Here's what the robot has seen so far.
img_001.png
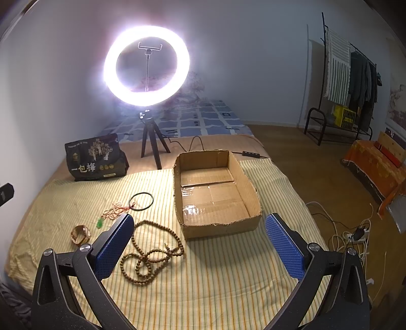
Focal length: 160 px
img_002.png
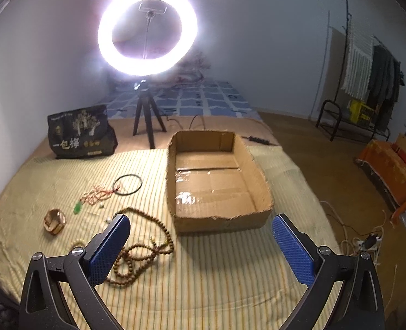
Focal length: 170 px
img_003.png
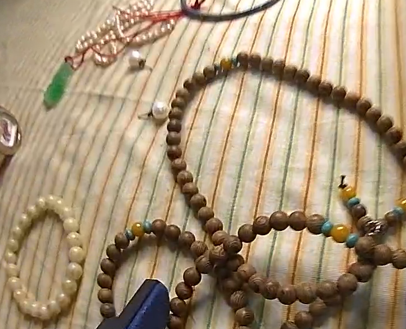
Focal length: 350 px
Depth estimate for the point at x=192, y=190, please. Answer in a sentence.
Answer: The point at x=192, y=190 appears at a camera distance of 0.143 meters.
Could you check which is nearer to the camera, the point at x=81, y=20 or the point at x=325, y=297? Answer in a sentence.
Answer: Of the two, the point at x=81, y=20 and the point at x=325, y=297, the one nearest the camera is the point at x=325, y=297.
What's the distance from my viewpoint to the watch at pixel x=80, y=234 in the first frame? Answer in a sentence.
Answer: Relative to the camera, the watch at pixel x=80, y=234 in the first frame sits at a depth of 0.285 meters.
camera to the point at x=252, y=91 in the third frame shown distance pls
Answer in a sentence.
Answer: The depth of the point at x=252, y=91 in the third frame shown is 0.158 meters.
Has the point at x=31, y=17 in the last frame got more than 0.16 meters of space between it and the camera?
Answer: Yes
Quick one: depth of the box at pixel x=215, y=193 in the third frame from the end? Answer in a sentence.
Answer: The box at pixel x=215, y=193 in the third frame from the end is at a depth of 0.408 meters.
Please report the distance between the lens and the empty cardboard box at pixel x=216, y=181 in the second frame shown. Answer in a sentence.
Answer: Along the camera's viewing axis, the empty cardboard box at pixel x=216, y=181 in the second frame shown is 0.369 meters out.
